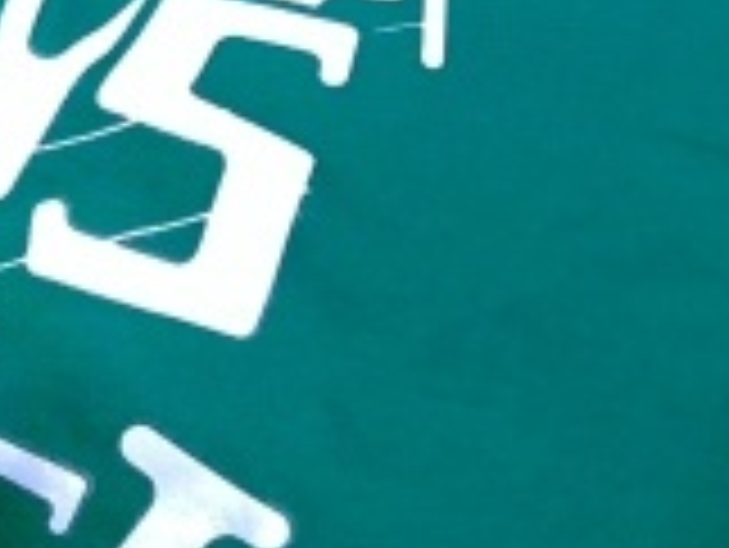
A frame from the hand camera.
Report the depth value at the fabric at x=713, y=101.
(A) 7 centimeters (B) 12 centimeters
(B) 12 centimeters
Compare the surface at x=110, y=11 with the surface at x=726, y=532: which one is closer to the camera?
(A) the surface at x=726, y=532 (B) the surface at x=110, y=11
(A) the surface at x=726, y=532
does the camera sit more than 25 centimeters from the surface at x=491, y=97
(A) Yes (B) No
(B) No
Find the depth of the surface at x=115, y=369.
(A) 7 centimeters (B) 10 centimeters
(B) 10 centimeters
